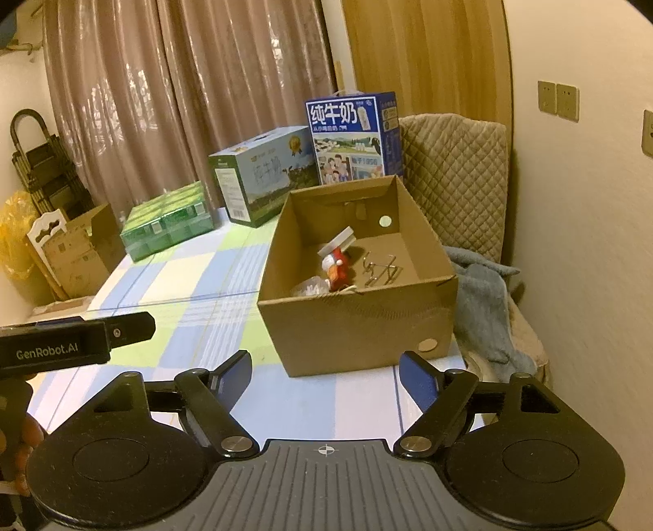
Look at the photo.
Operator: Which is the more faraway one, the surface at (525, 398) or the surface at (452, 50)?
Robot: the surface at (452, 50)
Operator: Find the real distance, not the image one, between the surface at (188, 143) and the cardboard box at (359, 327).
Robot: ~1629 mm
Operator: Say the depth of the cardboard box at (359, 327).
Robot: ~332 mm
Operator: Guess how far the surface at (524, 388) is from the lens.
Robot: ~72 mm
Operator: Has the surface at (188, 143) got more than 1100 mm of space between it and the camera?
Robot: yes
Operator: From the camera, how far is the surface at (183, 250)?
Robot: ~751 mm
